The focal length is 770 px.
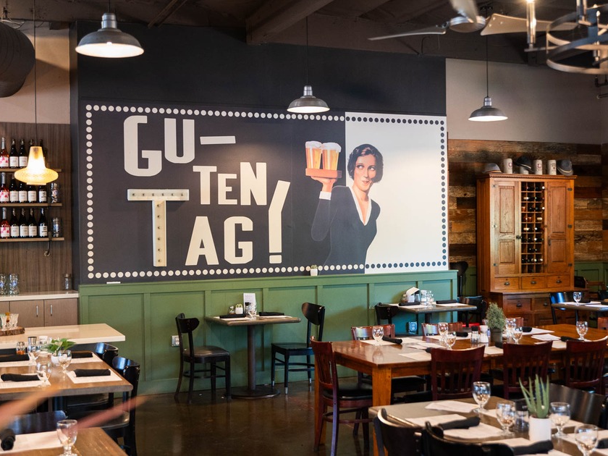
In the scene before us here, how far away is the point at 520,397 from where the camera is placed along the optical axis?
19.3ft

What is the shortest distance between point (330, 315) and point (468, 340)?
9.63 feet

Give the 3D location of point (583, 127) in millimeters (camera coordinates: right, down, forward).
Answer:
(4108, -1476, 11298)

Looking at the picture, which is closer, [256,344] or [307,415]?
[307,415]

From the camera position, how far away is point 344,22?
9.13 meters

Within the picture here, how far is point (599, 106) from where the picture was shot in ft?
37.2

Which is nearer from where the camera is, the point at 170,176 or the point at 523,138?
the point at 170,176

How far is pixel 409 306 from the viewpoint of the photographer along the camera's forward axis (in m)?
8.67

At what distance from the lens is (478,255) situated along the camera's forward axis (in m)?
10.5

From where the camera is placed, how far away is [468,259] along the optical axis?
1051 cm

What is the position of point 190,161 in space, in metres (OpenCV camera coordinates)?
(-1.21, -0.72, 8.29)

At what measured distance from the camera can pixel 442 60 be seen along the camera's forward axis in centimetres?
949

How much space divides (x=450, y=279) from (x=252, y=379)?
2.93m

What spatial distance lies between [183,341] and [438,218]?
3.44 meters

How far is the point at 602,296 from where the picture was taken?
32.0ft

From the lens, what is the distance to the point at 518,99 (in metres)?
10.8

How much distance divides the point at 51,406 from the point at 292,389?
384 centimetres

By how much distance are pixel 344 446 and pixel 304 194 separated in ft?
11.5

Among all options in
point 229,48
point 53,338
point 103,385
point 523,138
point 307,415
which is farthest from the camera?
point 523,138

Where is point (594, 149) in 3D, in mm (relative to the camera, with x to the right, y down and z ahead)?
(4305, -1163, 11366)

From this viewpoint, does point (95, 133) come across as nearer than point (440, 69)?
Yes

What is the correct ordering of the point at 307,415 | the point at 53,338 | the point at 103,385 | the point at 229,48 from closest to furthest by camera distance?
the point at 103,385 → the point at 53,338 → the point at 307,415 → the point at 229,48

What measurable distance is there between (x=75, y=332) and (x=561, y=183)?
7036mm
